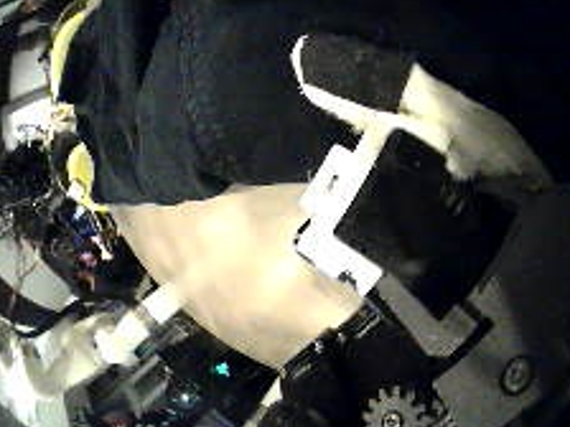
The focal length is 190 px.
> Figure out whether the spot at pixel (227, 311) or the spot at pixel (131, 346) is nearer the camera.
The spot at pixel (227, 311)
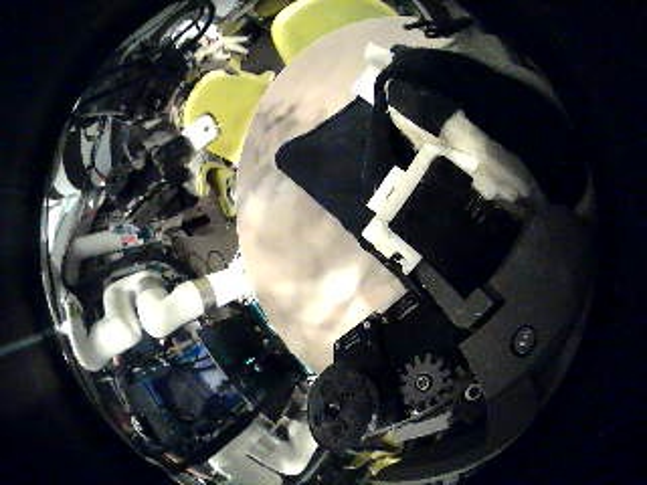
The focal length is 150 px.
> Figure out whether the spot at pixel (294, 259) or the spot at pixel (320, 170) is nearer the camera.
The spot at pixel (320, 170)
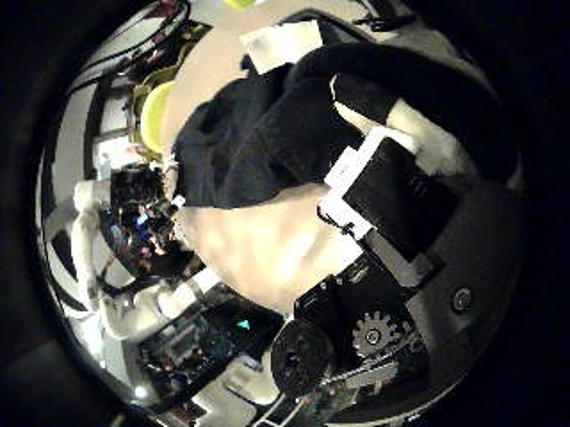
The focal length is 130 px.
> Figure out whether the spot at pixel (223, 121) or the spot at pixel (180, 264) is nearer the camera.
The spot at pixel (223, 121)
